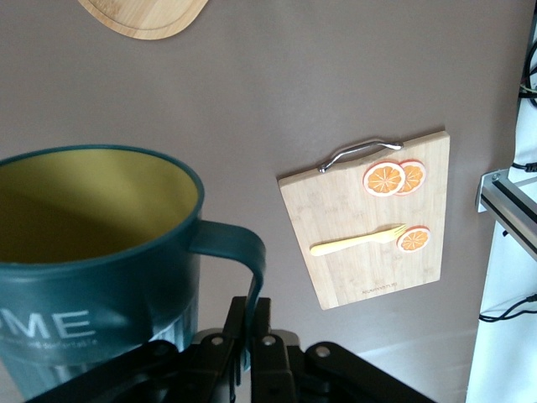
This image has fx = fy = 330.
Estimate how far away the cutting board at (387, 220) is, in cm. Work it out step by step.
Real span ≈ 23.8 cm
Endpoints: (300, 247), (445, 203)
Apparent span = √((445 − 300)² + (247 − 203)²) = 152 px
Distance from the camera = focal length × real span ÷ apparent span = 330 × 23.8 ÷ 152 = 51.7 cm
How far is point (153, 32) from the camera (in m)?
0.325
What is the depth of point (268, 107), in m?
0.397
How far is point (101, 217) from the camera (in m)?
0.167
